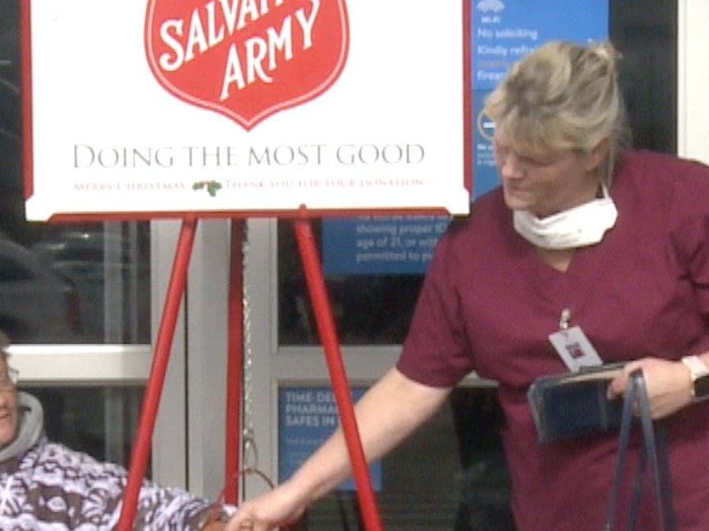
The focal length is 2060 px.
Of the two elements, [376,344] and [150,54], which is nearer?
[150,54]

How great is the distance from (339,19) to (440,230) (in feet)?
2.97

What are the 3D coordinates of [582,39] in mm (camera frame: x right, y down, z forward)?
(443, -440, 4072)

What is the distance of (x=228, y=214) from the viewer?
328 centimetres

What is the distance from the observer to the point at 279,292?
409cm

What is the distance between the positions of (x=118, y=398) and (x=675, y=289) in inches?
51.5

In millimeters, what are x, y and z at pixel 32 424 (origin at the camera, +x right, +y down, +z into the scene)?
(-569, 280, 3600)

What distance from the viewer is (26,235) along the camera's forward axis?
13.5 feet

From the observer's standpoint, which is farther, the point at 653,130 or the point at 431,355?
the point at 653,130

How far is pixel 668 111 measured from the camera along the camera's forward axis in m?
4.13

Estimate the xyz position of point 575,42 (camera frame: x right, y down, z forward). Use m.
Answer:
(0.39, -0.40, 3.72)

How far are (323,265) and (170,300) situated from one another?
0.78m

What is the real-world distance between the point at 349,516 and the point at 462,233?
0.93 m

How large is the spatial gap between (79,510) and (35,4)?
91 centimetres

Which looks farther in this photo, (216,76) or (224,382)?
(224,382)

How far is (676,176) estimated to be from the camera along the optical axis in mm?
3293

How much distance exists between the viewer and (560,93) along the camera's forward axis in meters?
3.12

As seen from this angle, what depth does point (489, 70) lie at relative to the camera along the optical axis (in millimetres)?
4063

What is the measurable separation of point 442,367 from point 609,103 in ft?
1.86

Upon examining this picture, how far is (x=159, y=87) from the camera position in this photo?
3274 mm

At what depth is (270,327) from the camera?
4.08 metres
